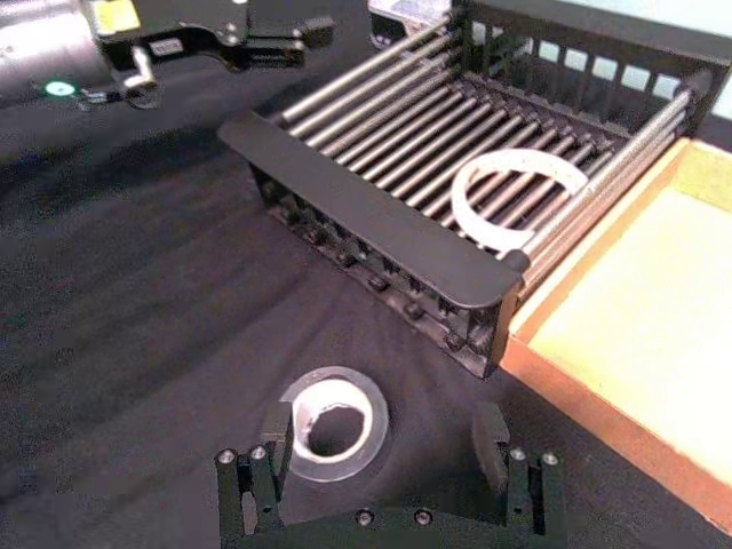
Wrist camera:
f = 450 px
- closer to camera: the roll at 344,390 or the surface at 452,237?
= surface at 452,237
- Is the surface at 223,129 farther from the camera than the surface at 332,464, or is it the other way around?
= surface at 223,129
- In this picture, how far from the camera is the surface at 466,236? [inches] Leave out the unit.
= 12.2
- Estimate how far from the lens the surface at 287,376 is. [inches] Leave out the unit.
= 10.8
